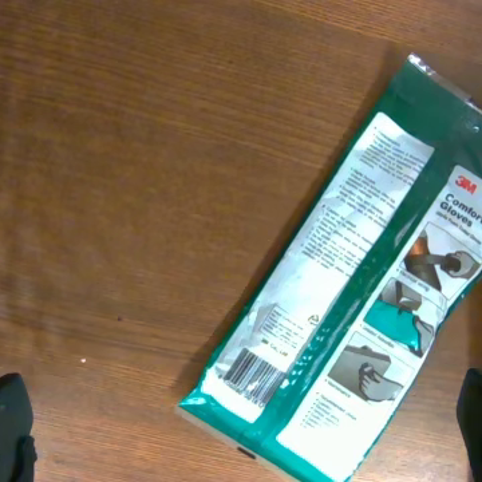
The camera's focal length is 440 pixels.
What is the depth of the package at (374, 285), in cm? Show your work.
Physical size ≈ 12.5 cm
Edges: (296, 232), (438, 328)
Apparent size = √((438 - 296)² + (328 - 232)²) = 171 px
Distance = focal length × physical size / apparent size = 440 × 12.5 / 171 = 32.2 cm
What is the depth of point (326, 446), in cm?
31.8
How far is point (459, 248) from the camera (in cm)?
31.8
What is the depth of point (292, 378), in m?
0.319
